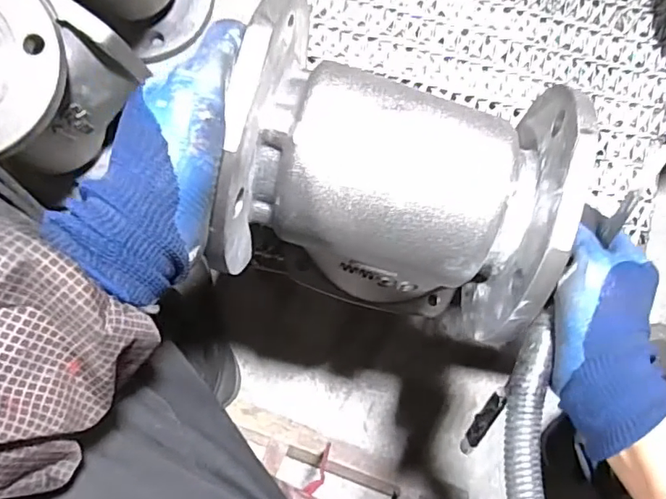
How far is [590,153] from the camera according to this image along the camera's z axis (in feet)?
0.897

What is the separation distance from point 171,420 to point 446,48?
381 millimetres

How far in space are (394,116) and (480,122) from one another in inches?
2.13

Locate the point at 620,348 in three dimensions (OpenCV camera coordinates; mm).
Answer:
(154, 53, 256)

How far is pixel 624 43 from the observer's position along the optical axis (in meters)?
0.469

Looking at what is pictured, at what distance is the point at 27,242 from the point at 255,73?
12.8cm

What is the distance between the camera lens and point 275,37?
11.43 inches

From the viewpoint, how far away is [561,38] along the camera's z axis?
0.472 metres

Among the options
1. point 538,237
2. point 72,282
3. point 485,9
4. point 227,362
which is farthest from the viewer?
point 227,362

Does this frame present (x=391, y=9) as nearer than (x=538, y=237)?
No

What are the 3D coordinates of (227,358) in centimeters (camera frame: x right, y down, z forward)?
(-11.6, 12.6, 60.6)

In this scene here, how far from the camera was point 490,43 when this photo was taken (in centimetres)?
47.4

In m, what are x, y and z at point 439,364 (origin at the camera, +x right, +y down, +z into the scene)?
(0.140, 0.150, 0.652)

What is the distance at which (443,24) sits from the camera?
47.9cm

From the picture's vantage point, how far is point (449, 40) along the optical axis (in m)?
0.476

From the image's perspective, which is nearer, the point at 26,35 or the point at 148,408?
the point at 148,408

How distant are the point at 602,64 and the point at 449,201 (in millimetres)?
292

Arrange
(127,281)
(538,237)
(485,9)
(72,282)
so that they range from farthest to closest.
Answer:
(485,9)
(538,237)
(127,281)
(72,282)

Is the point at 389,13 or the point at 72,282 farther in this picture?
the point at 389,13

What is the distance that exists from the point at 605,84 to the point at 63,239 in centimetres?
46.2

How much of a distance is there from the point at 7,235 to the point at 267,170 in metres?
0.141

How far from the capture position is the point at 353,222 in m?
0.310

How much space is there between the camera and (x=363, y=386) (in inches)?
25.47
